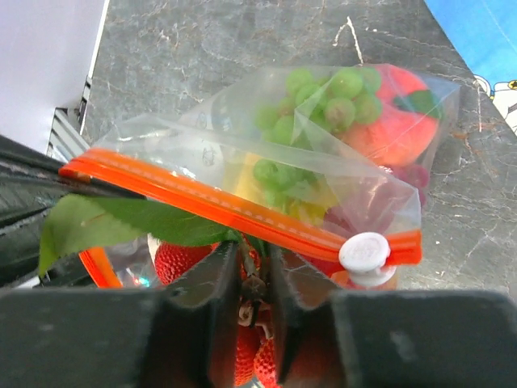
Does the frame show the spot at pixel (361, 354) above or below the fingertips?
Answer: Below
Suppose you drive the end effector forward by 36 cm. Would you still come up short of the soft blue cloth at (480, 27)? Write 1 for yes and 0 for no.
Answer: 0
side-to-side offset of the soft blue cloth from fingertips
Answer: Right 16.0 cm
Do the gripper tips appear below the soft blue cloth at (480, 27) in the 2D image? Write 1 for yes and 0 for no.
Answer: 1
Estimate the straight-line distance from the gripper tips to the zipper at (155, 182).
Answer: ~5.9 cm
